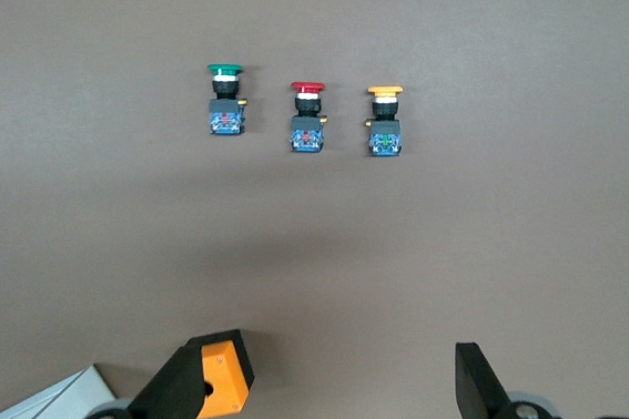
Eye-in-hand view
how far is the yellow button at x=385, y=119 off the gripper centerline, left or right? Answer: 45 millimetres right
Along the approach axis only, how far from the fingertips to the yellow button at x=385, y=119? Answer: 333 millimetres
vertical distance from gripper axis to the yellow button at x=385, y=119 (tool frame)? Answer: 108 millimetres up
